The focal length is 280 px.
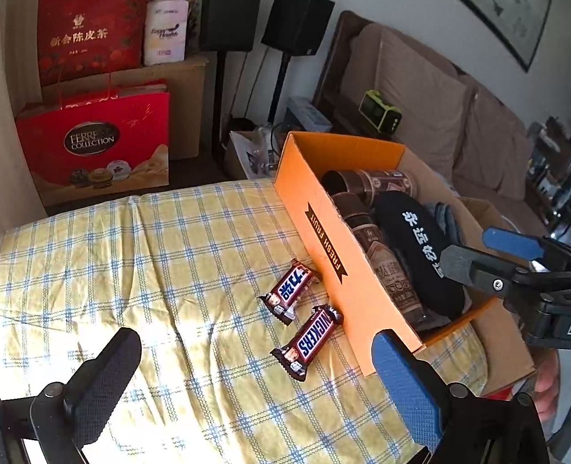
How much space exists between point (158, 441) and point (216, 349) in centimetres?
10.2

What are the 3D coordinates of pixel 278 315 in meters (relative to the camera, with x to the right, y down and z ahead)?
(-0.006, 0.082, 0.264)

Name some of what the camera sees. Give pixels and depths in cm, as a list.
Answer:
- orange cardboard box (329, 249): 28.6 cm
- sofa (429, 92): 87.0 cm

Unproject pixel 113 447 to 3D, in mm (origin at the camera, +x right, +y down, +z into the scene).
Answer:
(-135, 175, 141)

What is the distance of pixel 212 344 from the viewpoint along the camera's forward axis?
0.767 feet

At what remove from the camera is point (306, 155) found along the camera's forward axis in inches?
14.98

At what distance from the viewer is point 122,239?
0.274 m

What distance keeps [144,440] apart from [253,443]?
92 mm

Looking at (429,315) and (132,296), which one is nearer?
(132,296)

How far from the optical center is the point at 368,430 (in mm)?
208

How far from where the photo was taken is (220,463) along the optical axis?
6.33 inches

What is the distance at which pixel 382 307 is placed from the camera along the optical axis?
216 mm

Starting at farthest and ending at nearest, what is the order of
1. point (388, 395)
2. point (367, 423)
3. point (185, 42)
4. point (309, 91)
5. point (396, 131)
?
1. point (309, 91)
2. point (396, 131)
3. point (185, 42)
4. point (388, 395)
5. point (367, 423)

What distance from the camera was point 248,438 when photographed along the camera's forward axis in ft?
0.600

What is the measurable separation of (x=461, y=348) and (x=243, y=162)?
0.579 meters

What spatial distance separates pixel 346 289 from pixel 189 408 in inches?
7.21

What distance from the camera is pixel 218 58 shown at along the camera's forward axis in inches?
25.97

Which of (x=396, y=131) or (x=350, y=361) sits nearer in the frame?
(x=350, y=361)
